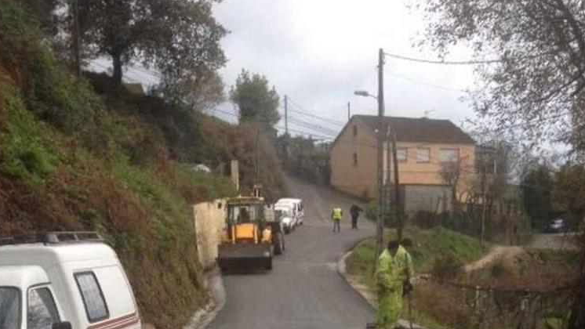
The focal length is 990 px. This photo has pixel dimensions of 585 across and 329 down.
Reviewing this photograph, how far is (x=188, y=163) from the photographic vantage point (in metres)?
51.2

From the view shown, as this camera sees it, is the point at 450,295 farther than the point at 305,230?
No

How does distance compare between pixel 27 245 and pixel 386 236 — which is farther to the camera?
pixel 386 236

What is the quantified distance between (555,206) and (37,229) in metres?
8.56

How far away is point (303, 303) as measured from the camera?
29032mm

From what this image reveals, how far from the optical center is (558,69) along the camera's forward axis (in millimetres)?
13921

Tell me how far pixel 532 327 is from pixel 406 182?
2301 inches

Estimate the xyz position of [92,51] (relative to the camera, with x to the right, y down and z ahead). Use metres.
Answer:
(-9.01, -5.11, 44.74)

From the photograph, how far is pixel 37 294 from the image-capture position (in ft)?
33.3

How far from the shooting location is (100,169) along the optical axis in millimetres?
24260

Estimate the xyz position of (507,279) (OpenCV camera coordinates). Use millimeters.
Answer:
(7164, 3823, 33012)

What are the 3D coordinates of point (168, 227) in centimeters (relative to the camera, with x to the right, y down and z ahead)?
(-337, 172, 2705)

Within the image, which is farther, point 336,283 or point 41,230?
point 336,283

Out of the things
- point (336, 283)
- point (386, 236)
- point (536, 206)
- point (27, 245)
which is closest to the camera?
point (27, 245)

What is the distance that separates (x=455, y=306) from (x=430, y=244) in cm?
3105

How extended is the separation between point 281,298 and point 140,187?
565 cm

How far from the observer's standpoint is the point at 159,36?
43498 mm

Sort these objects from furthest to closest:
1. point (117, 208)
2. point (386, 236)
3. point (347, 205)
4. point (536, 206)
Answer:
point (347, 205) → point (536, 206) → point (386, 236) → point (117, 208)

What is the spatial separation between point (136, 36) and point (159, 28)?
120 cm

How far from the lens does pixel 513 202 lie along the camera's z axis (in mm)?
65527

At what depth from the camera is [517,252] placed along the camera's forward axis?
50532 millimetres

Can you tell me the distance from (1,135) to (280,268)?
76.9ft

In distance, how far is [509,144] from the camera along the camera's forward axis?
1485 centimetres
